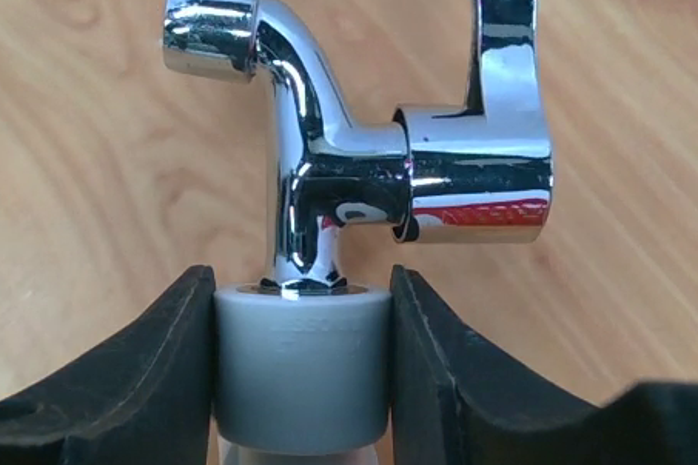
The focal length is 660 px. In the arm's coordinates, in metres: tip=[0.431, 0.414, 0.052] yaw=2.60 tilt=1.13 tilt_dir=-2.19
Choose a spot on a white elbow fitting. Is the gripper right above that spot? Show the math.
White elbow fitting: at (301, 370)
Going straight down, the gripper lands at: (273, 283)
Gap right in the image ≈ 0.002 m
Gap up in the image ≈ -0.020 m
Image right, in the arm's axes = (cos(yaw), sin(yaw)) = (cos(2.60), sin(2.60)) = (-0.857, 0.516)
Image up, in the arm's axes = (-sin(yaw), cos(yaw)) = (-0.516, -0.857)
Move = gap right × image right + gap up × image up = 0.002 × (-0.857, 0.516) + (-0.020) × (-0.516, -0.857) = (0.009, 0.018) m
Target = tip + move = (0.431, 0.414) + (0.009, 0.018) = (0.440, 0.432) m
Length of the move = √(0.009² + 0.018²) = 0.02012 m
Lined up (within 0.02 m)? 0.02012 ≥ 0.02, so no
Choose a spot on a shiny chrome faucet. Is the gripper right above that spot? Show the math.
Shiny chrome faucet: at (332, 147)
Going straight down, the gripper lands at: (273, 283)
Gap right in the image ≈ 0.008 m
Gap up in the image ≈ 0.022 m
Image right, in the arm's axes = (cos(yaw), sin(yaw)) = (cos(2.60), sin(2.60)) = (-0.857, 0.516)
Image up, in the arm's axes = (-sin(yaw), cos(yaw)) = (-0.516, -0.857)
Move = gap right × image right + gap up × image up = 0.008 × (-0.857, 0.516) + 0.022 × (-0.516, -0.857) = (-0.018, -0.015) m
Target = tip + move = (0.431, 0.414) + (-0.018, -0.015) = (0.413, 0.399) m
Length of the move = √((-0.018)² + (-0.015)²) = 0.023 m
Lined up (within 0.02 m)? 0.023 ≥ 0.02, so no
